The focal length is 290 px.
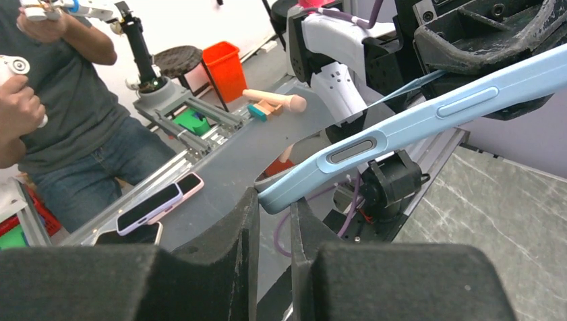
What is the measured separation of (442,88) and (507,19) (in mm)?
45

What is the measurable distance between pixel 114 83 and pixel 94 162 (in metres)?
0.951

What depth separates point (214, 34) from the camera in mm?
2514

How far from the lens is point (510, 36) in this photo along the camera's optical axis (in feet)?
0.368

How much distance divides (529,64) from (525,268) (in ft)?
1.696

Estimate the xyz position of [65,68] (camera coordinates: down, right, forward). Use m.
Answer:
(-0.290, -0.687, 0.925)

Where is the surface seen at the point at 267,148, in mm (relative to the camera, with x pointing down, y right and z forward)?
(-31, -40, 757)

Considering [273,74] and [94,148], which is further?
[273,74]

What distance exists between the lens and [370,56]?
0.324m

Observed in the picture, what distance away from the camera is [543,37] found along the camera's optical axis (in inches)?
4.05

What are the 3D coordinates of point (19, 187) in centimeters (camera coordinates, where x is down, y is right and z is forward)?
(7.3, -72.2, 80.8)

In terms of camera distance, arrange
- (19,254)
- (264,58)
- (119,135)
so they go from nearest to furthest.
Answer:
1. (19,254)
2. (119,135)
3. (264,58)

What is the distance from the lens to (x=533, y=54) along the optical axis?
0.098 metres

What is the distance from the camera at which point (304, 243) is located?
0.260 feet

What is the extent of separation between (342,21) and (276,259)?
41.2 centimetres

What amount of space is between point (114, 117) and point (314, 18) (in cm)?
87.3

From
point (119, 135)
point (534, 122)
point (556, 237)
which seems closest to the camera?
point (556, 237)

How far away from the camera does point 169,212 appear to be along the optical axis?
2.214 feet

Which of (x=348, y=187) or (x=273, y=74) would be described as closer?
(x=348, y=187)

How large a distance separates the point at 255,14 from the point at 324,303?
3035 mm

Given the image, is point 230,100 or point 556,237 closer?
point 556,237

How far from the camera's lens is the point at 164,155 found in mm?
1015

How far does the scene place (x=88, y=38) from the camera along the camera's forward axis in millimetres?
942
